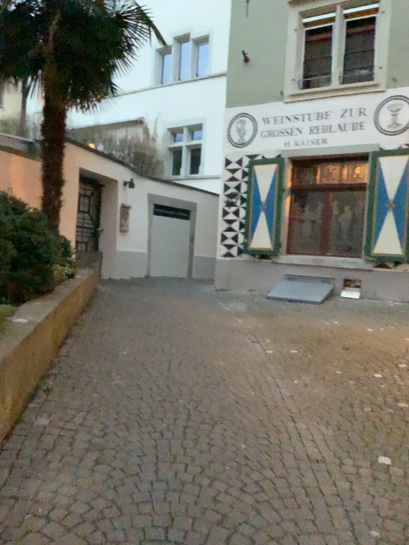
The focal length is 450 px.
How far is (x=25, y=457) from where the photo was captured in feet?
7.38

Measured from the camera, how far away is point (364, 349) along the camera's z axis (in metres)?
4.85

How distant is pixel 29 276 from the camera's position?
3953 mm

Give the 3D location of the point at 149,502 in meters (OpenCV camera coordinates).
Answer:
(-0.24, 1.05, 2.02)

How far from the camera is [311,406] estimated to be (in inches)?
132

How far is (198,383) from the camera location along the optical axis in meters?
3.61

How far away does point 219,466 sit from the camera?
2.38 m

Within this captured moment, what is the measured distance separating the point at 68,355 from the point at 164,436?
5.12ft

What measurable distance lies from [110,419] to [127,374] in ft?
2.76

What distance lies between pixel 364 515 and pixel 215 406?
4.19ft

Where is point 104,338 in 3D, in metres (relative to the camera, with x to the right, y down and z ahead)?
(-1.00, 0.72, 4.57)

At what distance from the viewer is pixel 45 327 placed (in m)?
3.22

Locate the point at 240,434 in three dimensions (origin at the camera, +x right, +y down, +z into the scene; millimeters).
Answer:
(227, 1028, 2787)

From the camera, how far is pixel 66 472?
216 cm

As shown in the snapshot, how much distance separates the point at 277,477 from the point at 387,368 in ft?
7.58

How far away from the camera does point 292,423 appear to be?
3.03 metres

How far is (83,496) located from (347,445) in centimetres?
159
